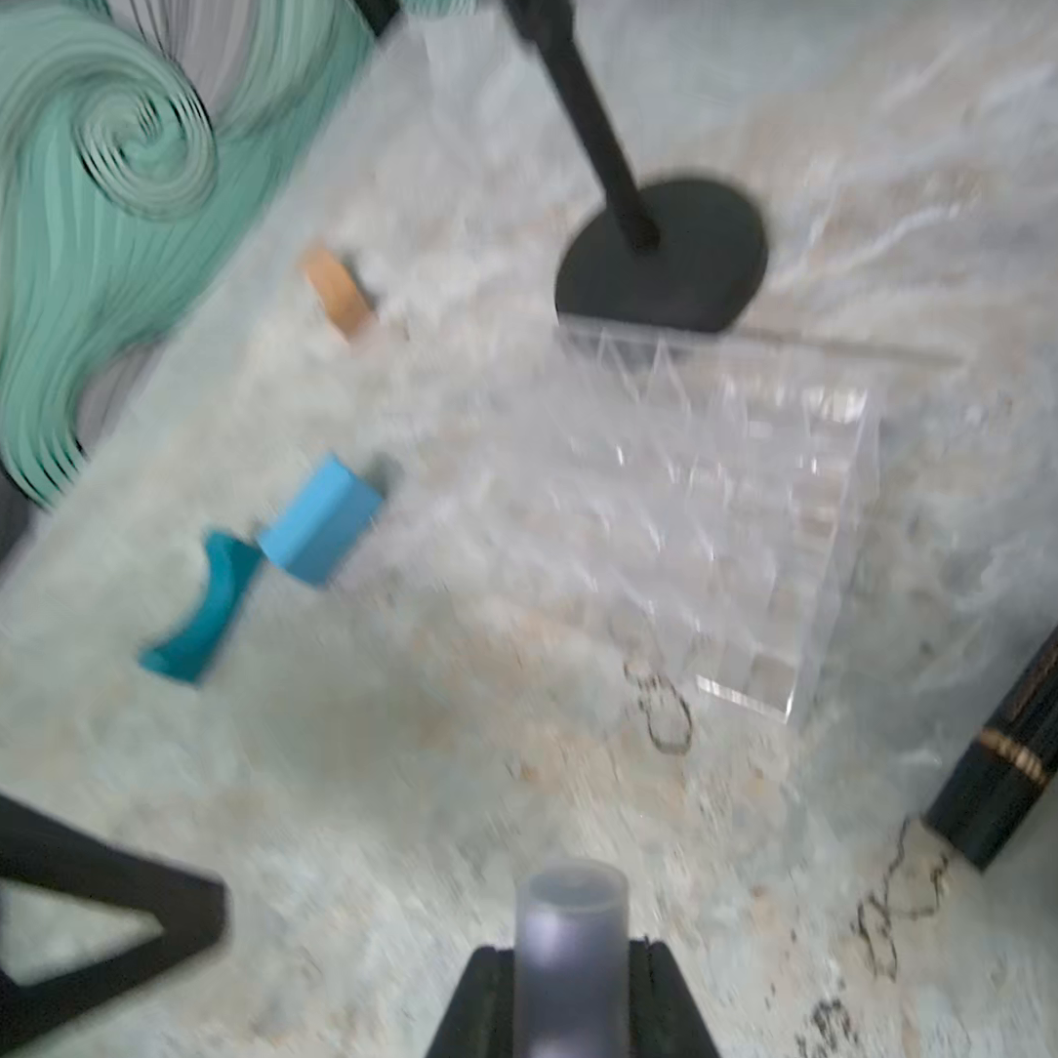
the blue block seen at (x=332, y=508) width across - 1.4 inches.
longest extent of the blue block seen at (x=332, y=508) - 2.2 inches.
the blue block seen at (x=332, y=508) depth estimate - 12.6 inches.
